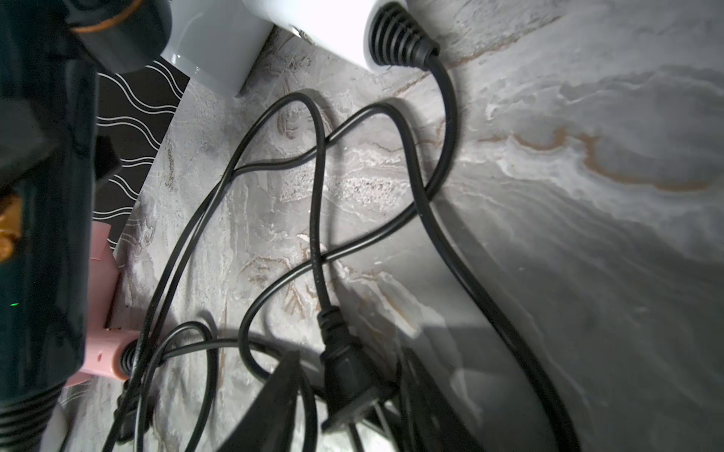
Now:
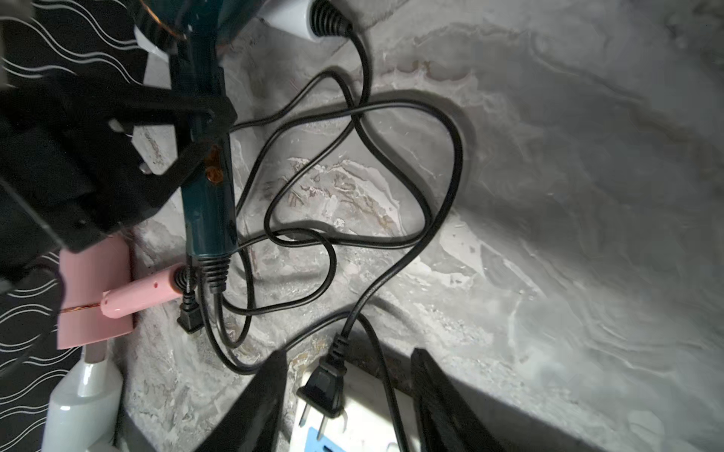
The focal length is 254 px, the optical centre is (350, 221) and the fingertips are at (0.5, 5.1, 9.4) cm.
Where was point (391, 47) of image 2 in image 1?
[507, 98]
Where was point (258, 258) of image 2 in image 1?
[227, 368]
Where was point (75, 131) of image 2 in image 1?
out of view
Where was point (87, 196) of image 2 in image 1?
out of view
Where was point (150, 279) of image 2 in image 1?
[101, 344]
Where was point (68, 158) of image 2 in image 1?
out of view
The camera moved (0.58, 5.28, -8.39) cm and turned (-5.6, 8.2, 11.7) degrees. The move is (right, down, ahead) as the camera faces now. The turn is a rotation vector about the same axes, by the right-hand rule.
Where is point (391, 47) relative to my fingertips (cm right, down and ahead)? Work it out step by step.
Same point in image 1: (507, 98)
Lens distortion: small
Without the rotation = (507, 98) rotated by (5.6, -8.2, -11.7) degrees = (439, 50)
Shift in x = 439 - 391 = 48 px
Pixels from centre = 439 - 350 = 89 px
Depth = (focal length · move right - pixels from centre · move ahead) / shift = (254 · 0.58 - 89 · (-8.39)) / 48 = (147.32 - (-746.71)) / 48 = 894.03 / 48 = 18.6 cm
Right of the camera ≈ 3.1 cm
Down from the camera ≈ -11.9 cm
From the fingertips = (right, down, depth) - fingertips = (3.1, -11.9, 18.6) - (0.5, 5.1, 9.4) = (2.6, -17.0, 9.2) cm
Between the fingers? no
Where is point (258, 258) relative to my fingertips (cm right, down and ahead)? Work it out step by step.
Same point in image 1: (227, 368)
Lens distortion: small
Without the rotation = (227, 368) rotated by (5.6, -8.2, -11.7) degrees = (219, 371)
Shift in y = 371 - 258 = 113 px
Pixels from centre = 371 - 221 = 150 px
Depth = (focal length · move down - pixels from centre · move ahead) / shift = (254 · 5.28 - 150 · (-8.39)) / 113 = (1341.12 - (-1258.5)) / 113 = 2599.62 / 113 = 23.0 cm
Right of the camera ≈ -8.4 cm
Down from the camera ≈ 3.1 cm
From the fingertips = (right, down, depth) - fingertips = (-8.4, 3.1, 23.0) - (0.5, 5.1, 9.4) = (-8.9, -2.0, 13.6) cm
Between the fingers? no
